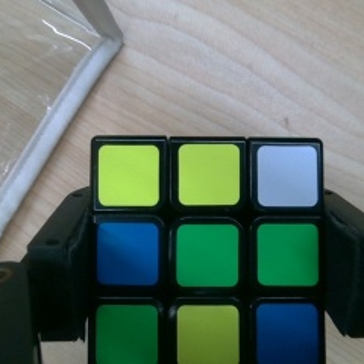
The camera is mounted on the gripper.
Q1. Teleop here, how wide is the cube near x=206, y=251 so I can set the jaws? Report lengths in inches.
A1. 0.6

Q2. Distance of the cube near x=206, y=251 from the lens? Report lengths in inches.
A2. 3.1

